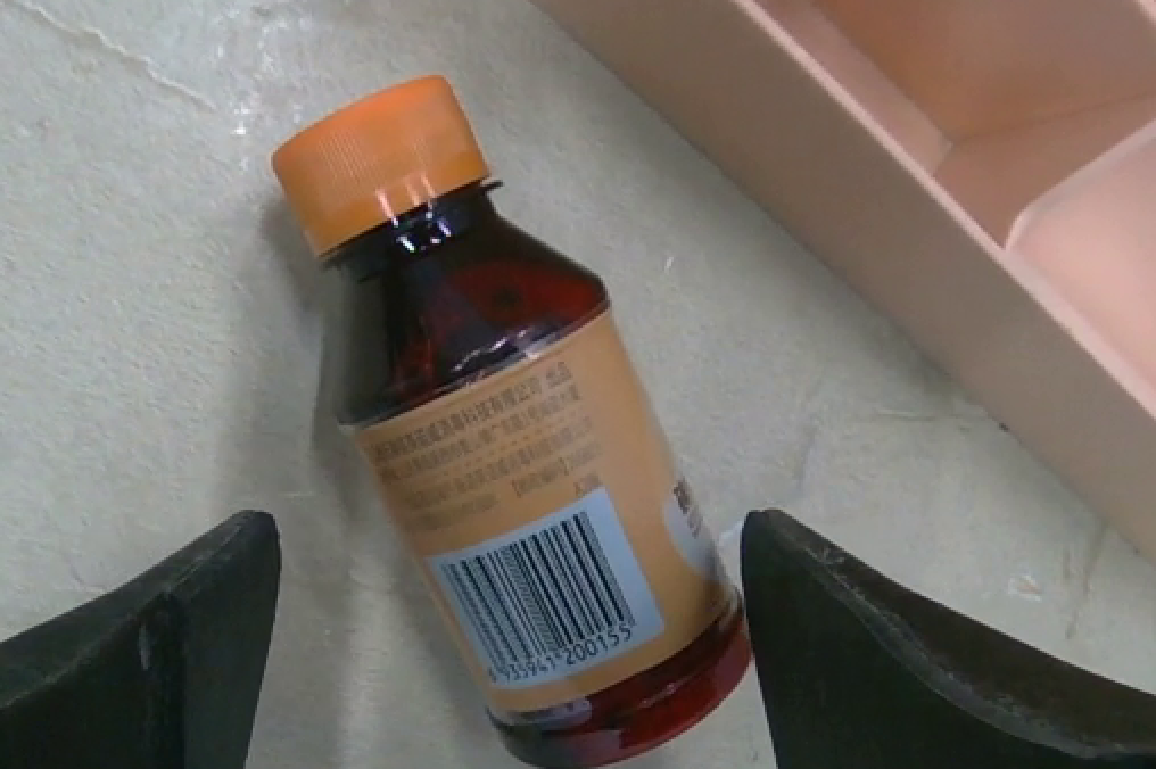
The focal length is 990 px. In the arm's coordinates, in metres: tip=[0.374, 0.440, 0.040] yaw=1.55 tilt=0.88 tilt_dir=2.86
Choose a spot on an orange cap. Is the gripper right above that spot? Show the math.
Orange cap: pixel (390, 151)
Going straight down, the gripper lands at: (508, 528)
Offset right in the picture ≈ -0.019 m
Offset up in the picture ≈ 0.053 m
Picture right, in the arm's axes = (cos(yaw), sin(yaw)) = (cos(1.55), sin(1.55)) = (0.021, 1.000)
Picture up, in the arm's axes = (-sin(yaw), cos(yaw)) = (-1.000, 0.021)
Move = offset right * picture right + offset up * picture up = -0.019 * (0.021, 1.000) + 0.053 * (-1.000, 0.021) = (-0.053, -0.018) m
New position = tip + move = (0.374, 0.440) + (-0.053, -0.018) = (0.321, 0.422) m
Length of the move = sqrt((-0.053)^2 + (-0.018)^2) = 0.056 m
Lined up (within 0.02 m)? 0.056 >= 0.02, so no
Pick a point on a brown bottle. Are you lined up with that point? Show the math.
Brown bottle: pixel (497, 417)
Going straight down, the gripper lands at: (508, 528)
Offset right in the picture ≈ -0.006 m
Offset up in the picture ≈ 0.018 m
Picture right, in the arm's axes = (cos(yaw), sin(yaw)) = (cos(1.55), sin(1.55)) = (0.021, 1.000)
Picture up, in the arm's axes = (-sin(yaw), cos(yaw)) = (-1.000, 0.021)
Move = offset right * picture right + offset up * picture up = -0.006 * (0.021, 1.000) + 0.018 * (-1.000, 0.021) = (-0.018, -0.006) m
New position = tip + move = (0.374, 0.440) + (-0.018, -0.006) = (0.356, 0.434) m
Length of the move = sqrt((-0.018)^2 + (-0.006)^2) = 0.019 m
Lined up (within 0.02 m)? 0.019 < 0.02, so yes
